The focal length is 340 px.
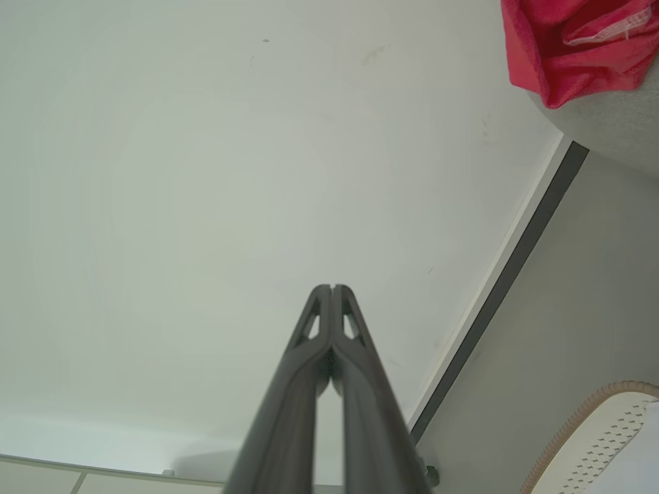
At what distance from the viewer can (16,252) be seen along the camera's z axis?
663mm

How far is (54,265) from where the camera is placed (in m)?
0.680

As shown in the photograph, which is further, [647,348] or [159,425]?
[159,425]

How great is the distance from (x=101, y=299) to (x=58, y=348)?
20.6 centimetres

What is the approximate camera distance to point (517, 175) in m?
0.631

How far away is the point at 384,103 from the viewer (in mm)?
567

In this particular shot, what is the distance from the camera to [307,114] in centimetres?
57.2

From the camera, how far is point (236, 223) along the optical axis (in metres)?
0.656

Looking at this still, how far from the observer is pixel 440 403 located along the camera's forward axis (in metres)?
0.914

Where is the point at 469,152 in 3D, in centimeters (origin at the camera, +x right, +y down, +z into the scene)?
(25.1, -16.8, 60.7)

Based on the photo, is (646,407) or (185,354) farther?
(185,354)

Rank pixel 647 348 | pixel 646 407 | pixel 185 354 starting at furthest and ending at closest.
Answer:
pixel 185 354 → pixel 647 348 → pixel 646 407

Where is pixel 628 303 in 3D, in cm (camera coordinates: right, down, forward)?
(45.4, 8.5, 48.2)

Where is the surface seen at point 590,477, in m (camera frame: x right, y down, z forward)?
(0.348, 0.306, 0.401)

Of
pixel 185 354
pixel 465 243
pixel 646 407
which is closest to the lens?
pixel 646 407

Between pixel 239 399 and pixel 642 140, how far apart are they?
3.104 ft

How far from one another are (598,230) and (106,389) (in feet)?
3.802

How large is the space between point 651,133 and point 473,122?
396 mm

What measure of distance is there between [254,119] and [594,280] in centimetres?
63.2

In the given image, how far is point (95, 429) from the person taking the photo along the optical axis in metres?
0.924

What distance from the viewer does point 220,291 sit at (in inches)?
28.63

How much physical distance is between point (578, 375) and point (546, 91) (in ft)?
1.695

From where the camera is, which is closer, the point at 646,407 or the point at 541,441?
the point at 646,407
